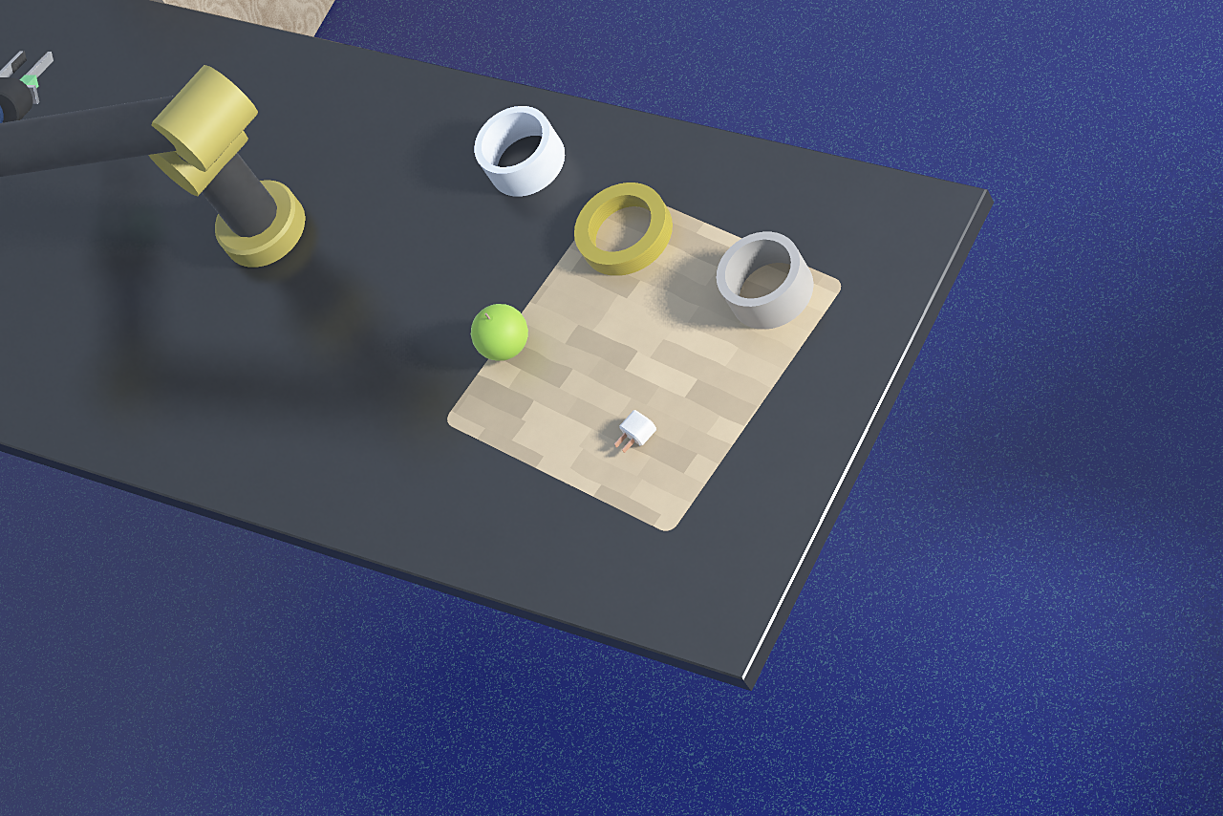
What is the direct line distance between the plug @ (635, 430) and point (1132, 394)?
1.00 metres
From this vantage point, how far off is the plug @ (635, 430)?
3.97 metres
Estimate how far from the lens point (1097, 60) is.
5.02 metres
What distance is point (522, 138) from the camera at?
4.27 metres
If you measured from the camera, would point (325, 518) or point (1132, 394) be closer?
Point (325, 518)
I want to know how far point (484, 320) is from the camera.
4.07 metres
